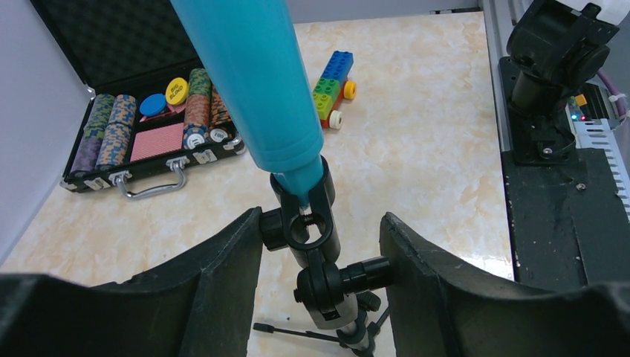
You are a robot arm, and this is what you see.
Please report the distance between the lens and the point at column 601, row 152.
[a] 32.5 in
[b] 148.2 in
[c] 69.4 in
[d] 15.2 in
[d] 15.2 in
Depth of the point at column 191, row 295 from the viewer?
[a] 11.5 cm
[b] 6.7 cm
[b] 6.7 cm
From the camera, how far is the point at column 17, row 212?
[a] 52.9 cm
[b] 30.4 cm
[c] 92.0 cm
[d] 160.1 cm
[a] 52.9 cm
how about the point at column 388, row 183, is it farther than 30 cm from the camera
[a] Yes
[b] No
[a] Yes
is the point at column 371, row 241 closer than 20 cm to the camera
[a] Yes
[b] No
[b] No
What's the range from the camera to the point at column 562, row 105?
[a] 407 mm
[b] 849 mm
[a] 407 mm
